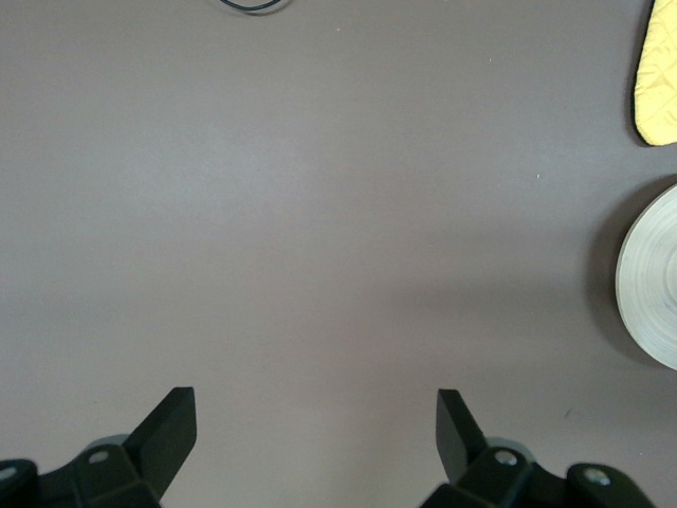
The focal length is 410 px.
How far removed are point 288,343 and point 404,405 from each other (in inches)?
8.32

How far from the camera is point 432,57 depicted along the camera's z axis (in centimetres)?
58.0

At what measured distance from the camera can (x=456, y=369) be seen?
25.37 inches

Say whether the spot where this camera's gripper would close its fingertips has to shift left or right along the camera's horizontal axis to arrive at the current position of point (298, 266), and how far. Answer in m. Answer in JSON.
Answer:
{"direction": "left", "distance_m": 0.055}

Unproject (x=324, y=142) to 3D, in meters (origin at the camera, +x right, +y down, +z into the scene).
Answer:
(-0.026, -0.170, 0.600)

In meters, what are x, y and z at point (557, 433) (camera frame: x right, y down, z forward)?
(0.349, 0.282, 0.656)

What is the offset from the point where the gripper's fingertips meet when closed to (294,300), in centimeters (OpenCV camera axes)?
(-6.3, 0.2, 47.0)

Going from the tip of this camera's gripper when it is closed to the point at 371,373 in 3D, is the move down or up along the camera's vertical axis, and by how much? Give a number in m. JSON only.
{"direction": "down", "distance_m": 0.119}

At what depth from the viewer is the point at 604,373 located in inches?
25.19

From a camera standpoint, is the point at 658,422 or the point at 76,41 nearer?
the point at 76,41

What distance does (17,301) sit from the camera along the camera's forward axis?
0.646 m

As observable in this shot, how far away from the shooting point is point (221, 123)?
60.1 centimetres

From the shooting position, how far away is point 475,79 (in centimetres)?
58.3

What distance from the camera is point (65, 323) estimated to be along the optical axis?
0.650 m

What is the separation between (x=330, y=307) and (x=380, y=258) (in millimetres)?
107

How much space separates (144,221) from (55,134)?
0.597ft

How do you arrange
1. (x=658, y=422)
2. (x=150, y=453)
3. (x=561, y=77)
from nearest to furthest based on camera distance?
(x=150, y=453) → (x=561, y=77) → (x=658, y=422)

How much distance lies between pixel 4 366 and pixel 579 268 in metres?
0.924

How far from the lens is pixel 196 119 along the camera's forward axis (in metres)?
0.601

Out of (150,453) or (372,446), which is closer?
(150,453)

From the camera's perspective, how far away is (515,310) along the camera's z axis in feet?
2.064

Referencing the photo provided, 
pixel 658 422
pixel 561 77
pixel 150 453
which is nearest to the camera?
pixel 150 453

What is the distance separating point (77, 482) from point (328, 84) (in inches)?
22.84

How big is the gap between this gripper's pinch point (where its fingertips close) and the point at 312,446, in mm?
562

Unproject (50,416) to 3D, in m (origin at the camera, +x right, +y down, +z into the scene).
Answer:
(-0.483, 0.261, 0.673)

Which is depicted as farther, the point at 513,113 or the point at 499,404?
the point at 499,404

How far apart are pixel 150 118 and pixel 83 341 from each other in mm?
369
